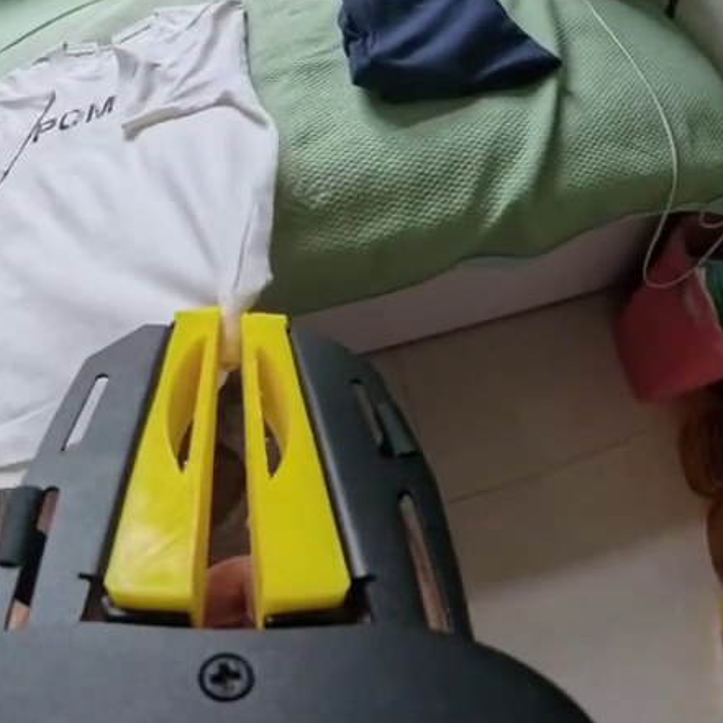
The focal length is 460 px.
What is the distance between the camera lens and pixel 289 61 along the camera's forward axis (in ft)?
1.827

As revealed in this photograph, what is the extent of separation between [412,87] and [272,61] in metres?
0.210

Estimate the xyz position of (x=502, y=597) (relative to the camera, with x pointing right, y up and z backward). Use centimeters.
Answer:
(28.9, -44.7, -81.8)

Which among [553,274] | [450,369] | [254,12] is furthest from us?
[450,369]

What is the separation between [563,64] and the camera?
21.71 inches

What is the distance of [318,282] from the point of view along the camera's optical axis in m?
0.528

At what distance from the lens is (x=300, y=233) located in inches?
19.58

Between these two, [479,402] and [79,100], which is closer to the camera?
[79,100]

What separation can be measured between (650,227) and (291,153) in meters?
0.658

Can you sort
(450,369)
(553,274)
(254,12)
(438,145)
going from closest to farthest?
1. (438,145)
2. (254,12)
3. (553,274)
4. (450,369)

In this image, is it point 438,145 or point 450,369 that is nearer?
point 438,145

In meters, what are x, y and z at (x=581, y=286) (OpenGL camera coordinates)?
(0.495, 0.157, -0.974)

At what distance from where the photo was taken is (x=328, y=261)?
513 mm

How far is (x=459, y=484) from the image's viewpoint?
89.3 centimetres

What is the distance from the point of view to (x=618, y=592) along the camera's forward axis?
0.816 meters

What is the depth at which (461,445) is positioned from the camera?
3.021ft

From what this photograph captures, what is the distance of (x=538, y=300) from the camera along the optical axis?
0.976 m

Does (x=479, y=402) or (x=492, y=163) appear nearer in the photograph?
(x=492, y=163)

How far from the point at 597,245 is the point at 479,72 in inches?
15.59

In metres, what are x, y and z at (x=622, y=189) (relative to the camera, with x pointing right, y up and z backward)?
(0.349, 0.210, -0.533)

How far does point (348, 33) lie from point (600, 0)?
51.2cm

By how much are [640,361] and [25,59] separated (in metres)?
1.446

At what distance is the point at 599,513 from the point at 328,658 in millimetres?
1002
